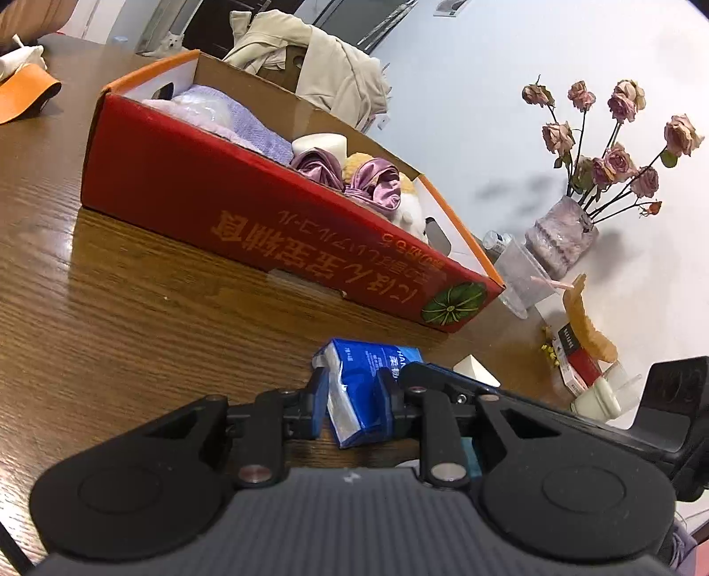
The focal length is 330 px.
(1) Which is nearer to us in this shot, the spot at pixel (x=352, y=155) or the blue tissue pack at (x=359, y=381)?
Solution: blue tissue pack at (x=359, y=381)
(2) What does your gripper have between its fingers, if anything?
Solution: A small blue and white packet
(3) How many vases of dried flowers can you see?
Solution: Just one
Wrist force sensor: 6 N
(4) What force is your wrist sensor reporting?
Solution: My wrist sensor is reporting 6 N.
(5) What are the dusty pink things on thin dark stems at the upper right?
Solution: Dried roses
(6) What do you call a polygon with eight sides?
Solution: An octagon
